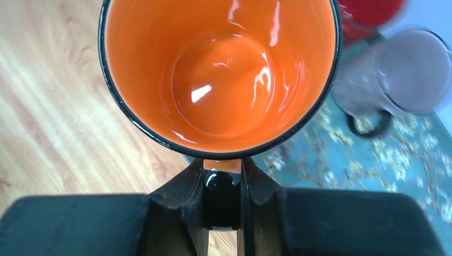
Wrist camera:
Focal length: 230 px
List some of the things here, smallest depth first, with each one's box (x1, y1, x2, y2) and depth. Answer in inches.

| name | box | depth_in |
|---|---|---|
| red mug | [337, 0, 407, 46] | 9.0 |
| white mug | [332, 29, 452, 138] | 9.2 |
| blue floral tray | [253, 94, 452, 252] | 12.6 |

